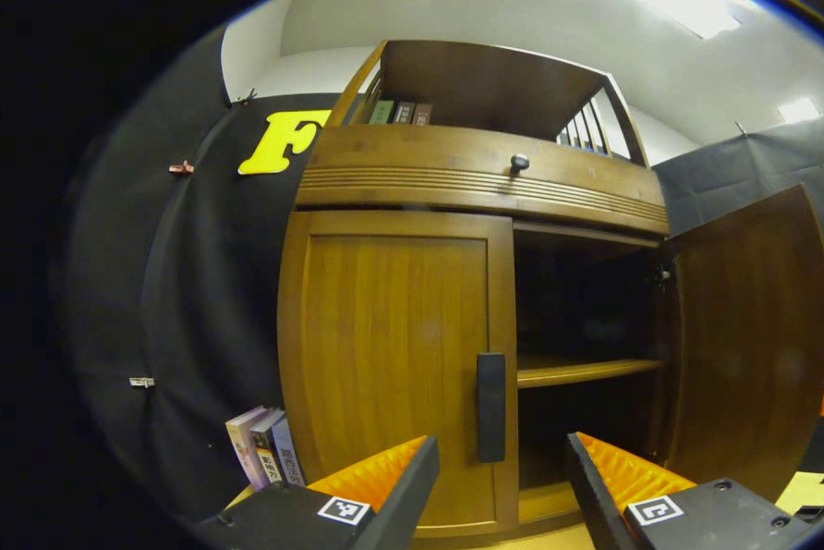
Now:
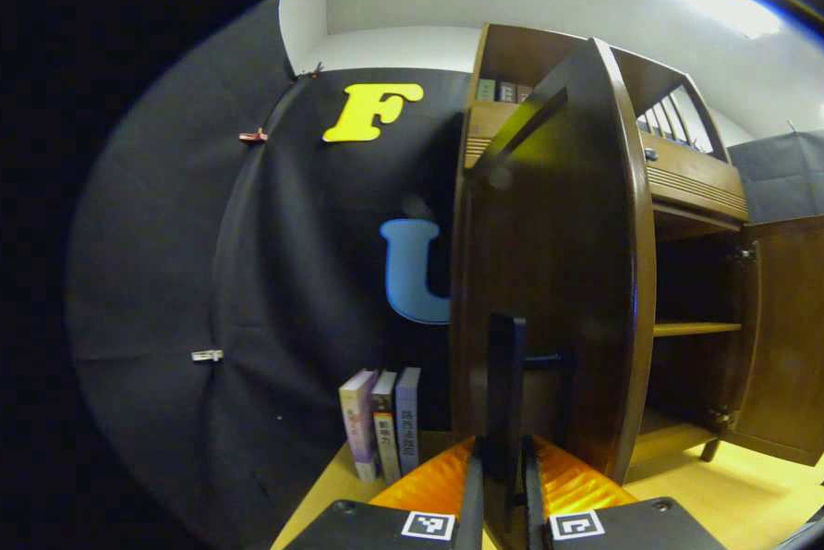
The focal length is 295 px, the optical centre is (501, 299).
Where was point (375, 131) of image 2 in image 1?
[285, 162]
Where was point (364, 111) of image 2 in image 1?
[279, 141]
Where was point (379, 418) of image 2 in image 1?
[261, 453]
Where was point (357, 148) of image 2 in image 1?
[268, 180]
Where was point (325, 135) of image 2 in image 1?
[240, 167]
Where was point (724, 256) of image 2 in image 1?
[642, 280]
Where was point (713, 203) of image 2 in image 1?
[618, 216]
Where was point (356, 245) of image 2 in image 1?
[257, 280]
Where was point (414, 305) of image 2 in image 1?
hidden
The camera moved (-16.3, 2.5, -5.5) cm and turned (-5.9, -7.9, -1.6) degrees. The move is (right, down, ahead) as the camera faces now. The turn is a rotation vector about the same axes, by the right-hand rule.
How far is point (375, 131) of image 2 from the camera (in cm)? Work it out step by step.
Same point in image 1: (285, 162)
Lens distortion: too large to triangulate
Estimated depth ≈ 69.5 cm
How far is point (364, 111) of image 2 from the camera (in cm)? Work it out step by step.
Same point in image 1: (279, 141)
Lens distortion: too large to triangulate
Estimated depth ≈ 68.0 cm
